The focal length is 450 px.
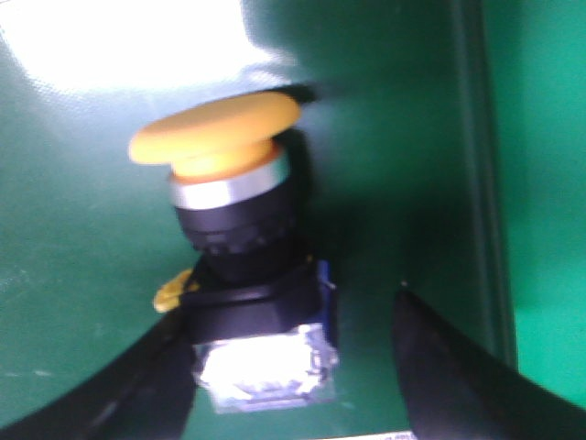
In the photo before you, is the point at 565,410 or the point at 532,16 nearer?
the point at 565,410

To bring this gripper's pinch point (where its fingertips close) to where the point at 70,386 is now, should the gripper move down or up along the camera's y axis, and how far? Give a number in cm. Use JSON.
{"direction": "down", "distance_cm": 2.1}

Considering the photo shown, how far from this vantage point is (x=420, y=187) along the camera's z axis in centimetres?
11.6

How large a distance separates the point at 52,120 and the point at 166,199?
3.2 centimetres

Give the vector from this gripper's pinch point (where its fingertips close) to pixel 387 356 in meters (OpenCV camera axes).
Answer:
(0.026, 0.011, 0.016)

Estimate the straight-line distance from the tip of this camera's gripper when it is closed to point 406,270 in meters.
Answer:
0.034

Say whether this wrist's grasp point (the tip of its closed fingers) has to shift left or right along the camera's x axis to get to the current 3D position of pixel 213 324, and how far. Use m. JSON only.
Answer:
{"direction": "left", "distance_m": 0.018}

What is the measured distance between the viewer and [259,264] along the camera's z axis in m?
0.092

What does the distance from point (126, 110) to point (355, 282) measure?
0.244 feet

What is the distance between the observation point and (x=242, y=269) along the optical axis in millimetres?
92

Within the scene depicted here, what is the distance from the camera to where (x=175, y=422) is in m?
0.093

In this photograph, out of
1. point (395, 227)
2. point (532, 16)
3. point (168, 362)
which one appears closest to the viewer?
point (168, 362)

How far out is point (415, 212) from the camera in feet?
0.387

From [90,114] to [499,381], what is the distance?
104 millimetres

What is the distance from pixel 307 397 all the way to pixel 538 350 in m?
0.147

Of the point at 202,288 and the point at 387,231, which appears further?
the point at 387,231

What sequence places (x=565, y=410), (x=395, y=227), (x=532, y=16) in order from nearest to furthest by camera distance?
1. (x=565, y=410)
2. (x=395, y=227)
3. (x=532, y=16)

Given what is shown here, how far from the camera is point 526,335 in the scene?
7.89 inches

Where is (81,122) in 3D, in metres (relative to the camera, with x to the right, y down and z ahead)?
(-0.052, -0.021, 0.110)

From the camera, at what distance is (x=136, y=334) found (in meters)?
0.130

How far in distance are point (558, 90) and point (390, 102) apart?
92 millimetres

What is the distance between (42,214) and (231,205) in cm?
6.1

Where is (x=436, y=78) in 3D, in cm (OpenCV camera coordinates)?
(3.3, -3.1, 10.7)

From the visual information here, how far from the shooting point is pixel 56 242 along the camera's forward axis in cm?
11.8

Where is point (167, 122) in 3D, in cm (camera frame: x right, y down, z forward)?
(-2.6, -1.7, 8.9)

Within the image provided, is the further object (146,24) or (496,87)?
(496,87)

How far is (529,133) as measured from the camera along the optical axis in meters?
0.169
